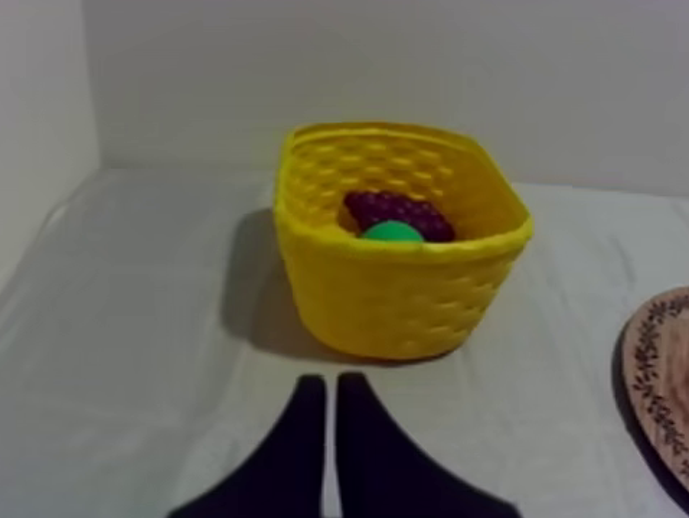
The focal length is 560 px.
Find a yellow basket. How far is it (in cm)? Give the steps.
Location: (401, 300)
Opposite edges: (278, 240), (526, 240)
Size in the image = 526 - 278 = 248 px
Physical size ≈ 17.0 cm
Depth = focal length · physical size / size in the image = 560 · 17.0 / 248 = 38.4 cm
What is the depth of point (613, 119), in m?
0.626
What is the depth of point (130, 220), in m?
0.611
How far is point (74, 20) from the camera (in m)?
0.599
